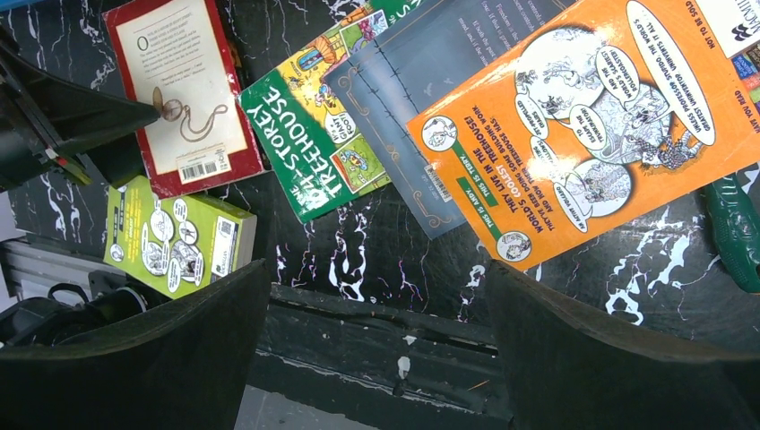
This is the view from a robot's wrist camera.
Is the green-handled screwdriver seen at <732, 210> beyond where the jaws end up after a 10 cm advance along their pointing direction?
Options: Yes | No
No
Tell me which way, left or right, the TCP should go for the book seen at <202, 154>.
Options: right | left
left
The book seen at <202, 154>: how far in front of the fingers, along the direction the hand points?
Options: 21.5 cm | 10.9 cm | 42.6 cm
21.5 cm
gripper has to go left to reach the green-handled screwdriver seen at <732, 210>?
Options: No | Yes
No
